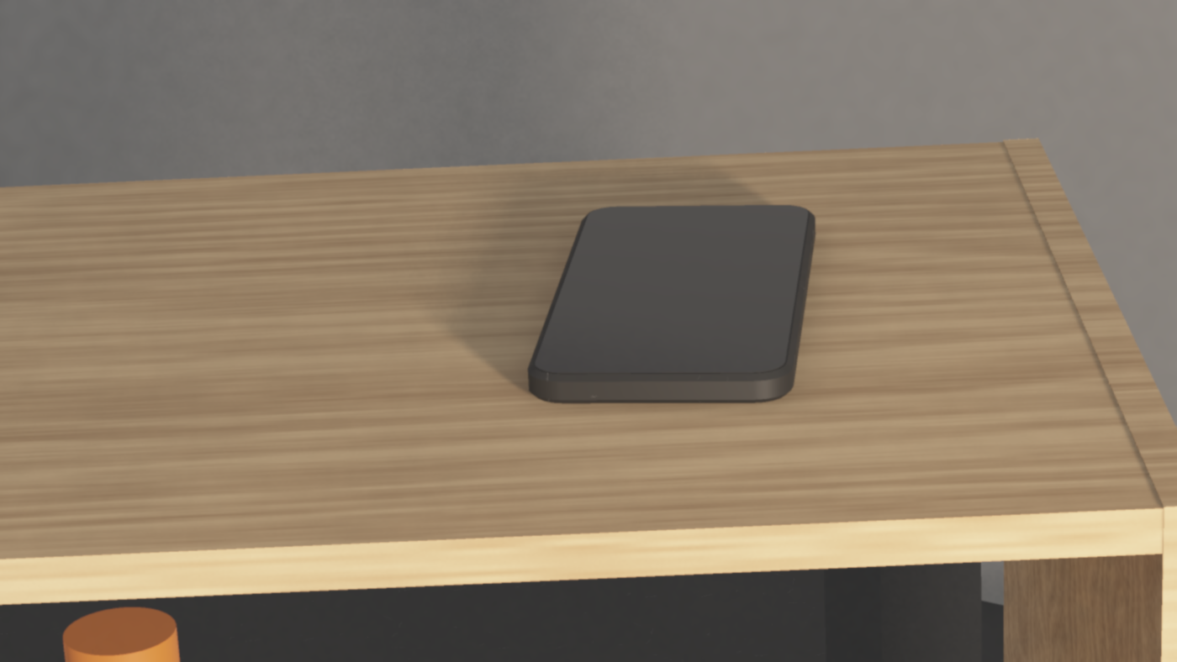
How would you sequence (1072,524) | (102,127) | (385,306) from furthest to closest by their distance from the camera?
1. (102,127)
2. (385,306)
3. (1072,524)

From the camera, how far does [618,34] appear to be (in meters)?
3.84

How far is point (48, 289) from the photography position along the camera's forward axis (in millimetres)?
920

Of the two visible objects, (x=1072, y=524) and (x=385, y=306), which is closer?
(x=1072, y=524)

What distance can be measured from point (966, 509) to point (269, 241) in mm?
287

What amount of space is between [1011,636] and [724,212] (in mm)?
204

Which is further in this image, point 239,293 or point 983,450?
point 239,293

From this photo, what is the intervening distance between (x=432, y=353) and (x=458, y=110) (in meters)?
3.17

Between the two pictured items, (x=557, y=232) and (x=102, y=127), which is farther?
(x=102, y=127)

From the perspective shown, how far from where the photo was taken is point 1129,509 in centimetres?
73.6

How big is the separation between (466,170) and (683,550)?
0.29 metres

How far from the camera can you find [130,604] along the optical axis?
3904 millimetres

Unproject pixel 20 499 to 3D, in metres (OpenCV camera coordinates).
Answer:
(-0.137, 0.041, 0.773)

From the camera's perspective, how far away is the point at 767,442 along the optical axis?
30.91 inches

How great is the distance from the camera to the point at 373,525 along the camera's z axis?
748 millimetres

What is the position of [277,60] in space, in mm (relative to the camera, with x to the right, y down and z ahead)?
(-403, -350, 4148)

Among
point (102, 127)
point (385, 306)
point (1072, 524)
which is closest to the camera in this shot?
point (1072, 524)

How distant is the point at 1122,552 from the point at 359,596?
3191 millimetres

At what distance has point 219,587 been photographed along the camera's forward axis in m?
0.74

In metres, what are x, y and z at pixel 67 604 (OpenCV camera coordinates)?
(-0.635, 0.334, 3.912)

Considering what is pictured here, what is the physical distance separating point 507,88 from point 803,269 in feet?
10.14

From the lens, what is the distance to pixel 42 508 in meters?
0.77

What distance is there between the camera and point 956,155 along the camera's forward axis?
1.00m
